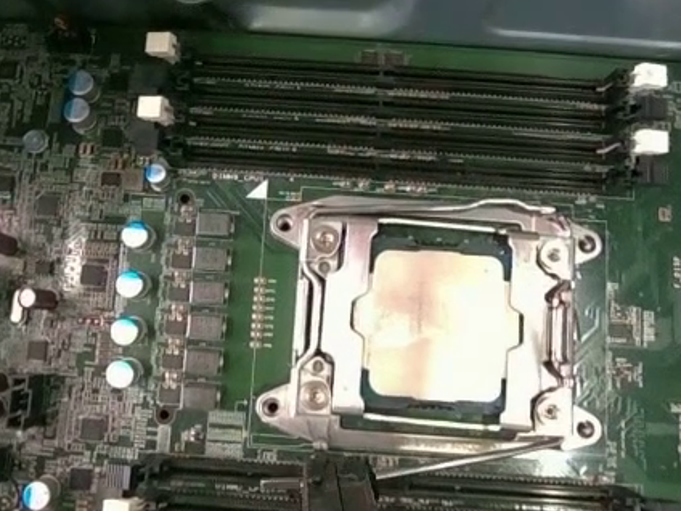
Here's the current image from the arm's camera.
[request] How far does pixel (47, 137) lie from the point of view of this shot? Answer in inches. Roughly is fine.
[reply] Looks like 8 inches.
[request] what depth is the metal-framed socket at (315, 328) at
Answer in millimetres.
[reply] Looks like 190 millimetres.
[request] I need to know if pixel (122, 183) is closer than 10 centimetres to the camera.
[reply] No
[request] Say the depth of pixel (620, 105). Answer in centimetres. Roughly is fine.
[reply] About 20 centimetres from the camera.
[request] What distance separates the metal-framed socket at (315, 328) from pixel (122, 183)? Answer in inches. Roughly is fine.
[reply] Looks like 3 inches.
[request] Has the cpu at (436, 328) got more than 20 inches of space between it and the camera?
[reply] No
